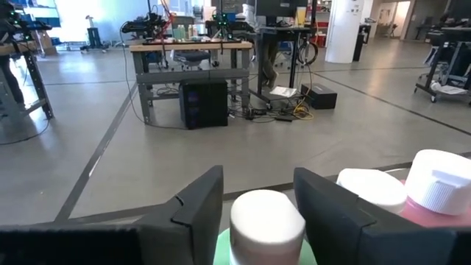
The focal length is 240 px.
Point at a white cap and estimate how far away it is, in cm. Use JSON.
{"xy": [438, 177], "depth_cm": 11.2}
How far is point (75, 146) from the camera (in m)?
2.181
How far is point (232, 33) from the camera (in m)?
2.668
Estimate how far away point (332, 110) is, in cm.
298.9
